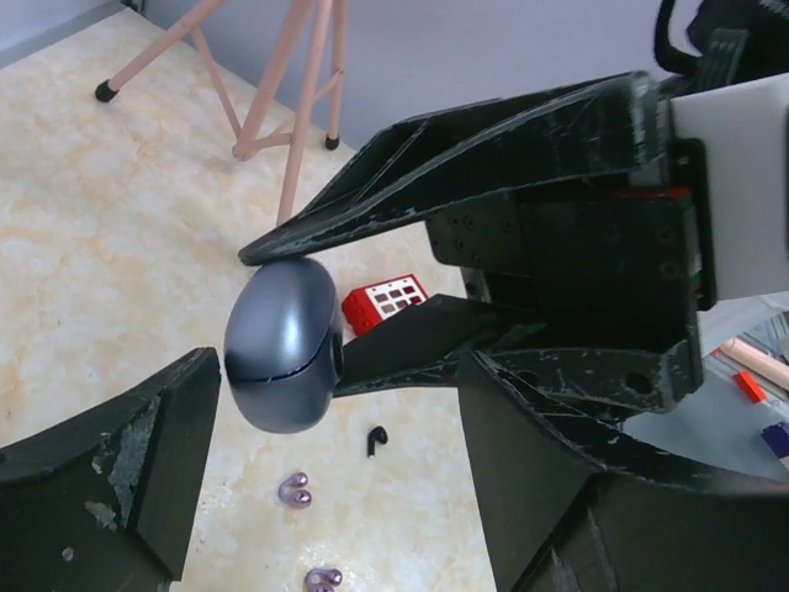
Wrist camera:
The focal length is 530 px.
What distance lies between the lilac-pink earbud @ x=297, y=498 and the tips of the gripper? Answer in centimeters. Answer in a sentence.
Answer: Right now, the lilac-pink earbud @ x=297, y=498 is 33.0 cm from the gripper tips.
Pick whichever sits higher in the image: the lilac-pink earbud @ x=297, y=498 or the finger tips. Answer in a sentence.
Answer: The finger tips are higher in the image.
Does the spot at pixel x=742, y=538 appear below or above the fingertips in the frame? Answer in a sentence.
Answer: In the frame, the spot at pixel x=742, y=538 is below the fingertips.
